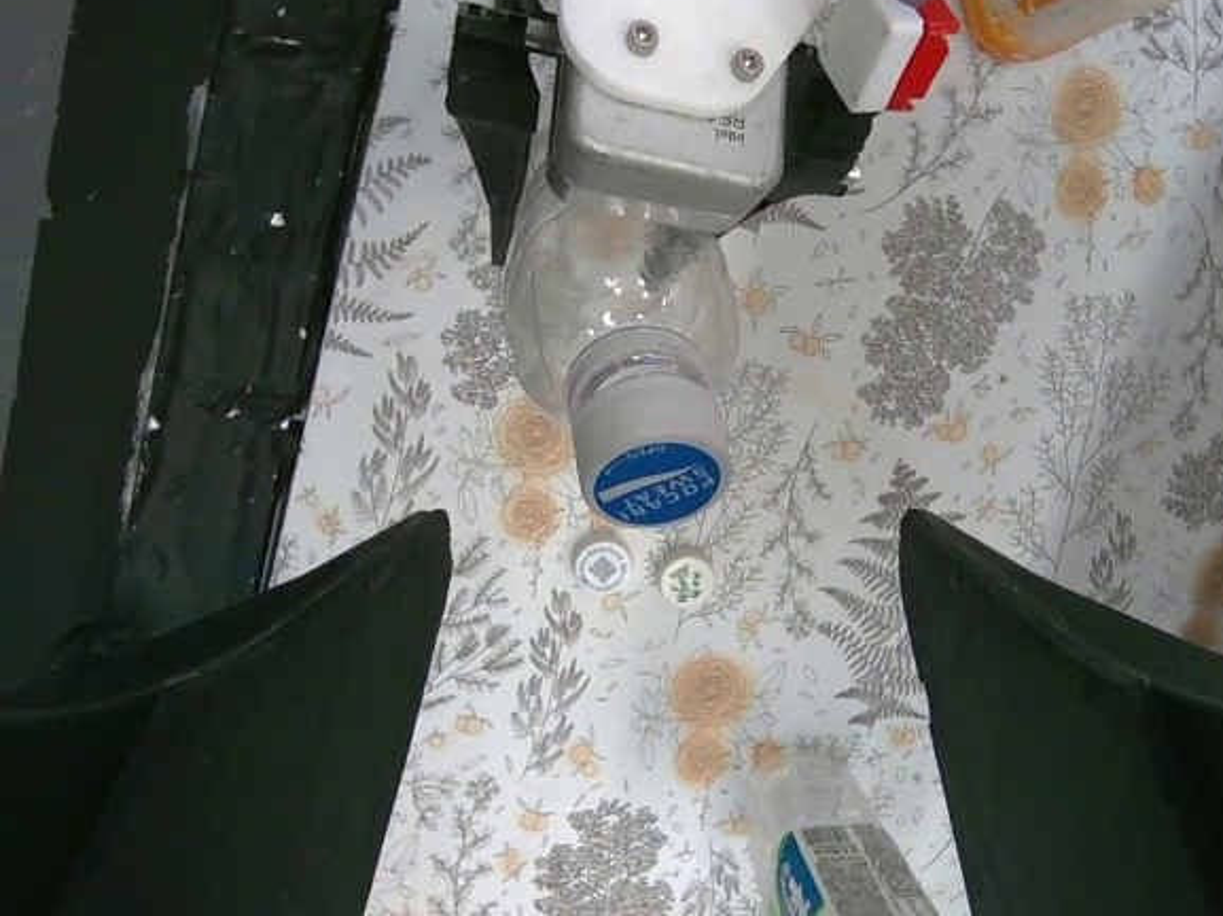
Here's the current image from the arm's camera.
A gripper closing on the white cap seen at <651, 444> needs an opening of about twenty-nine millimetres.
